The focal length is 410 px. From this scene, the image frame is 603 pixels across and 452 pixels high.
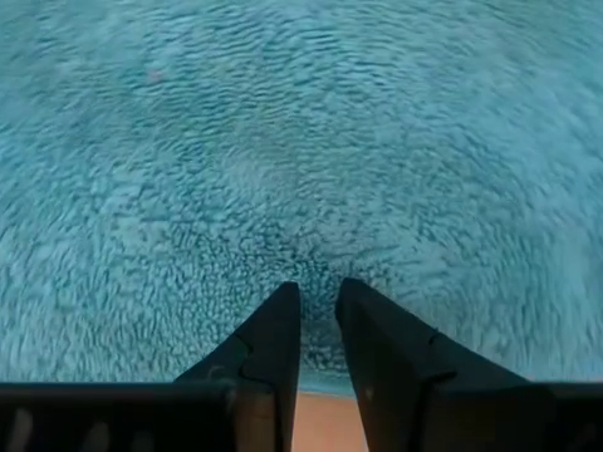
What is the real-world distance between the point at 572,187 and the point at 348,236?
0.058 m

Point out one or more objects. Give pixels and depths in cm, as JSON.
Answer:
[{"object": "cloth", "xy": [314, 299], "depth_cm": 10.7}]

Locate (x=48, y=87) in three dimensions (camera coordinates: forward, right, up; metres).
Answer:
(0.109, -0.071, 0.039)

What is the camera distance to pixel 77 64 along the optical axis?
0.109 meters

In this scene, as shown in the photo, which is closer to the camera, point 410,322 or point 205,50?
point 410,322

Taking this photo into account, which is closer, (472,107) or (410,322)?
(410,322)

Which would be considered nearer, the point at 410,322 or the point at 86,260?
the point at 410,322

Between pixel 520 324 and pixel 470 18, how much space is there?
0.080 m

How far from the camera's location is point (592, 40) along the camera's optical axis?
0.109 meters

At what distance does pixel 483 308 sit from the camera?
0.106m

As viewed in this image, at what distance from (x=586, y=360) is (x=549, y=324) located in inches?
0.46

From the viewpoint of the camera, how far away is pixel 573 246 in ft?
0.345

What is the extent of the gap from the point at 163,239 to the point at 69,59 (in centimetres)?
5.7

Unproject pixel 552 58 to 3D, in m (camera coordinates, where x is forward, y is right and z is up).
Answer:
(0.109, 0.065, 0.043)

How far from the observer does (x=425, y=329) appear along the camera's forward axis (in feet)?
0.252

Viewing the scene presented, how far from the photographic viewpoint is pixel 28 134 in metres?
0.109

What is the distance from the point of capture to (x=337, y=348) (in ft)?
0.347

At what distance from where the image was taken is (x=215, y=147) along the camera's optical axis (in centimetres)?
10.8
